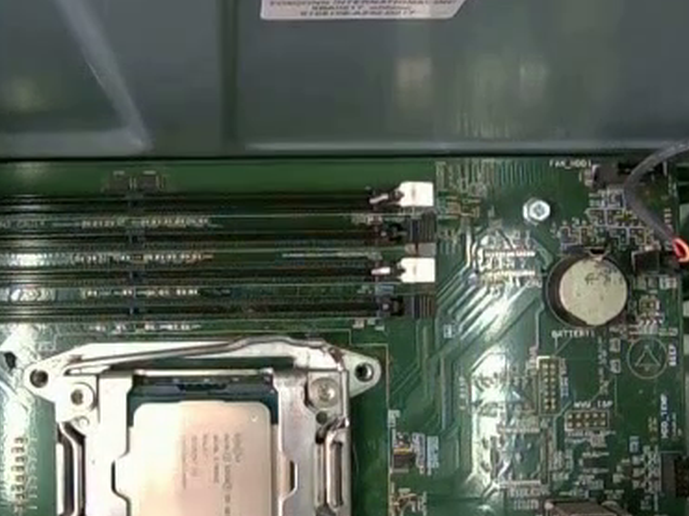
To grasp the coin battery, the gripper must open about 23 millimeters.
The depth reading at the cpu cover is 207 millimeters.
